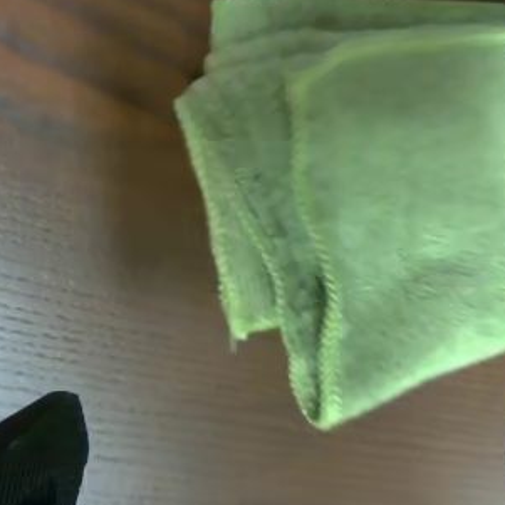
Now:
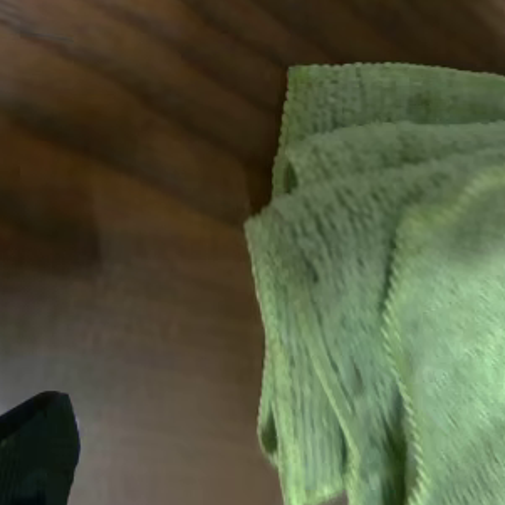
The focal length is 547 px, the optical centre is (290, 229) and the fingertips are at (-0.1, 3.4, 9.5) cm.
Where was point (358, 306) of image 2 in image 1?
[269, 165]
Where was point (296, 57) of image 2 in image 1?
out of view
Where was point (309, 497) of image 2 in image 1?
[249, 327]
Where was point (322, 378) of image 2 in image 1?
[244, 221]
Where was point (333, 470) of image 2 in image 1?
[266, 304]
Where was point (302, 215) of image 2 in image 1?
[209, 89]
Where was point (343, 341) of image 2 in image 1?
[258, 192]
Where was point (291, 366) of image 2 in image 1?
[221, 217]
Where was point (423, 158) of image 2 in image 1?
[315, 51]
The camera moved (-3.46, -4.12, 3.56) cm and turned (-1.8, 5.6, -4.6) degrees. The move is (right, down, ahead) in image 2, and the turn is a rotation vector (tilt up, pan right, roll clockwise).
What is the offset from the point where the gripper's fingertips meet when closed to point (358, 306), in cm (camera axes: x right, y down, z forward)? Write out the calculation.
Match in image 1: (269, 165)
Lens distortion: small
Corrected for the turn = (269, 165) rotated by (1.8, -5.6, 4.6) degrees = (221, 143)
Parallax in y = 143 − 306 = -163 px
Pixels from centre = 143 − 229 = -86 px
Depth = (focal length × move down − pixels from centre × move ahead) / parallax = (547 × (-4.12) − (-86) × 3.56) / (-163) = (-2253.64 − (-306.16)) / (-163) = -1947.48 / (-163) = 11.9 cm
Right of the camera = (x − centre x) × depth / focal length = (358 − 290) × 11.9 / 547 = 1.5 cm
Down from the camera = (y − centre y) × depth / focal length = (306 − 229) × 11.9 / 547 = 1.7 cm
Offset = (right, down, depth) − fingertips = (1.5, 1.7, 11.9) − (-0.1, 3.4, 9.5) = (1.6, -1.7, 2.4) cm
Would the fingertips close on that exact spot? no
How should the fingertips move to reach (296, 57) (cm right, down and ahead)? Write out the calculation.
Match in image 1: out of view, so can't triangulate
Depth by eye ≈ 13.0 cm
Right of the camera = (x − centre x) × depth / focal length = (296 − 290) × 13.0 / 547 = 0.1 cm
Down from the camera = (y − centre y) × depth / focal length = (57 − 229) × 13.0 / 547 = -4.1 cm
Offset = (right, down, depth) − fingertips = (0.1, -4.1, 13.0) − (-0.1, 3.4, 9.5) = (0.2, -7.5, 3.5) cm
Would the fingertips close on that exact spot? no
